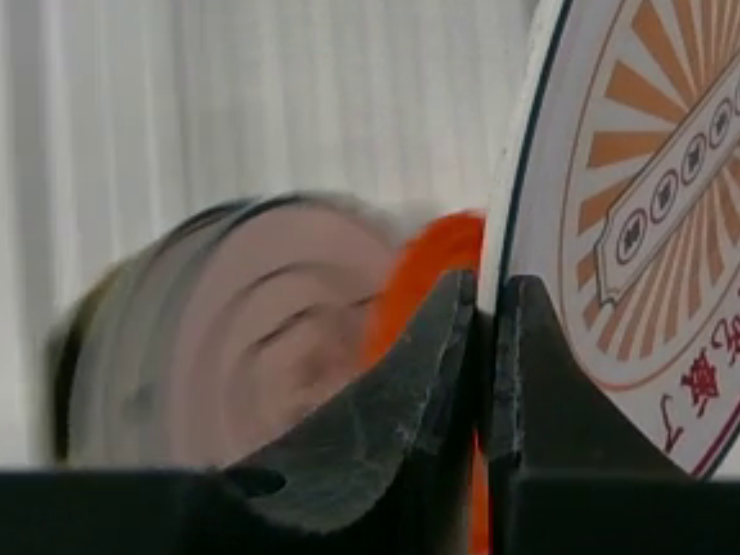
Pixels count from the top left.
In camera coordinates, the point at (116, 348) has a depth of 42 cm.
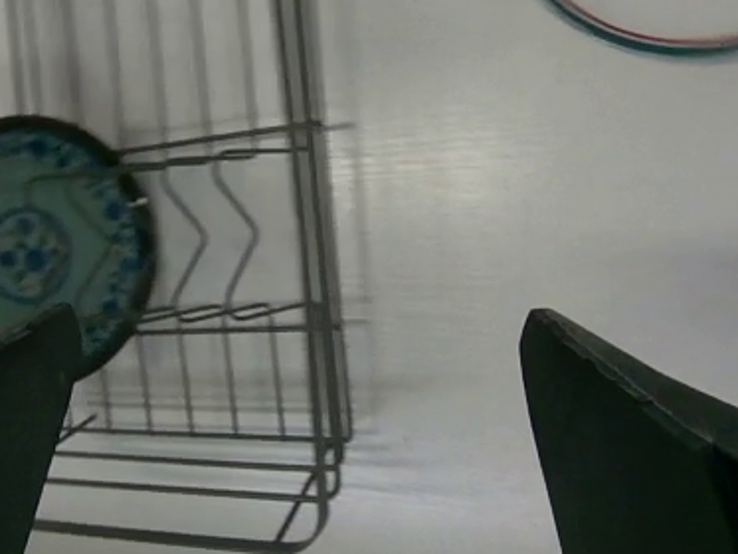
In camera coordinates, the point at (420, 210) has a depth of 41 cm.
